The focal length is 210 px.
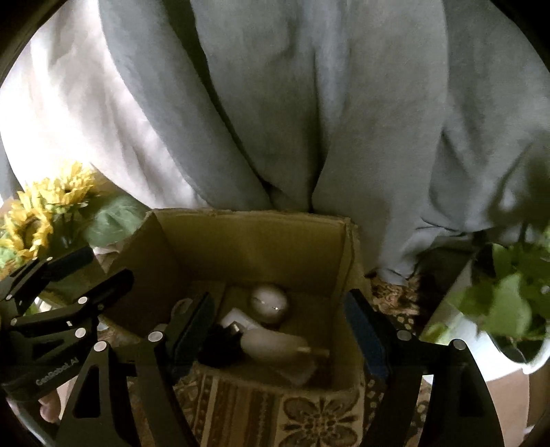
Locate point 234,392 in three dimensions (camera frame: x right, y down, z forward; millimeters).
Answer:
(-54, 190, 203)

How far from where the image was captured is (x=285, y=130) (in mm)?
159

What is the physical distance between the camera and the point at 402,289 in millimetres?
263

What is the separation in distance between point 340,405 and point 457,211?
282mm

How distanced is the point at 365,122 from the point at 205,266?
10.31 inches

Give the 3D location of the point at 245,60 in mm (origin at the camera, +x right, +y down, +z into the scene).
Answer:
(-23, -125, 110)

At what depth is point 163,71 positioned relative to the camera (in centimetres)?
10.1

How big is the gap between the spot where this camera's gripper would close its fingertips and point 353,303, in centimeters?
4.8

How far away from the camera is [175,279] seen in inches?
10.84

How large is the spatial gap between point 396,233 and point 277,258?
0.13 m

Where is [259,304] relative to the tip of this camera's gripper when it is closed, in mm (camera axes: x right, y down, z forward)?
(-26, 50, 132)

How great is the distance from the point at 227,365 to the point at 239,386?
32 millimetres

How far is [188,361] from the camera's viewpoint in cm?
6.8

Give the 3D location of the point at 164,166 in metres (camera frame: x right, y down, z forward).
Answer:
(-0.166, -0.103, 0.266)

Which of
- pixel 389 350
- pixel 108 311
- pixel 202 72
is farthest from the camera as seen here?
pixel 108 311

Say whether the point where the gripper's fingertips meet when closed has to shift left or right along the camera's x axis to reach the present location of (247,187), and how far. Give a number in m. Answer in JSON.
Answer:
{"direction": "left", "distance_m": 0.031}

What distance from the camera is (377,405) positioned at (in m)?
0.17

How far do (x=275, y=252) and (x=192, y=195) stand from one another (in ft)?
0.55

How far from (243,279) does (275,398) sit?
0.544 ft

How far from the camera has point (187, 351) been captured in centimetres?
7.0

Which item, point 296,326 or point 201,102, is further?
point 296,326

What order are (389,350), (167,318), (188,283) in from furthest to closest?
(188,283)
(167,318)
(389,350)

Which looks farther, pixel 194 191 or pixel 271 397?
pixel 194 191

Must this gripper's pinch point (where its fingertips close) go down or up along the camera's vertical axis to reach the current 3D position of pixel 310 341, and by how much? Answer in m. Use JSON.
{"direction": "down", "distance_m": 0.095}

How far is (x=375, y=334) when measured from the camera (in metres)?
0.07

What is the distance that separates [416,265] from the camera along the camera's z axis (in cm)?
27.4

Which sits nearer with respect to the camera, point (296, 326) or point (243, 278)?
point (296, 326)
